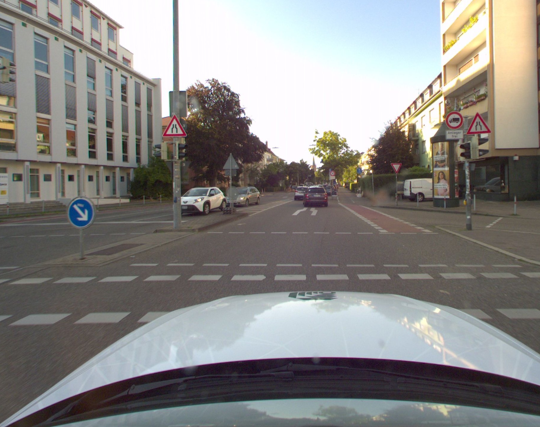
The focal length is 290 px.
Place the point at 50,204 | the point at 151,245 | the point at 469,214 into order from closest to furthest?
1. the point at 151,245
2. the point at 469,214
3. the point at 50,204

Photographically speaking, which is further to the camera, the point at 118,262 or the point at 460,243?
the point at 460,243

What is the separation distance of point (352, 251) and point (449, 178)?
535 inches

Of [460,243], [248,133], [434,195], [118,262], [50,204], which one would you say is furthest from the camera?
[248,133]

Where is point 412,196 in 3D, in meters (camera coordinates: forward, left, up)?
(21.36, -11.28, 1.30)

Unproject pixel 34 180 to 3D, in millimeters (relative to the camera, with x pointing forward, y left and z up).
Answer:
(29074, 20891, 3136)

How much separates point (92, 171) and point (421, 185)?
112 feet

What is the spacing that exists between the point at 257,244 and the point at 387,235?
13.3 feet

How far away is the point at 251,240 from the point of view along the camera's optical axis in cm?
843

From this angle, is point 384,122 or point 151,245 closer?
point 151,245

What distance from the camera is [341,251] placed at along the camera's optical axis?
6661 mm

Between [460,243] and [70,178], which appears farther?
[70,178]

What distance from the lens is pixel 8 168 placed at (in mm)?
27198

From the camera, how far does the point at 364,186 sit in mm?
33174

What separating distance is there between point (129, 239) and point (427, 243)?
8.42 m

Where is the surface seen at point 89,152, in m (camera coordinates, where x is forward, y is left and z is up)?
(34.35, 19.54, 6.82)

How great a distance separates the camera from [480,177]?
22.6m

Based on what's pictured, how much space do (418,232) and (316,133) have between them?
40.6 m

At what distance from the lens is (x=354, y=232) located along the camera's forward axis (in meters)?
9.40

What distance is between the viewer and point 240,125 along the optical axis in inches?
1621

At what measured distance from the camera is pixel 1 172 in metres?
27.0

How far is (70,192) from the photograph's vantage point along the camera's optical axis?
106ft

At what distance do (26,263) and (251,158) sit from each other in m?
38.7
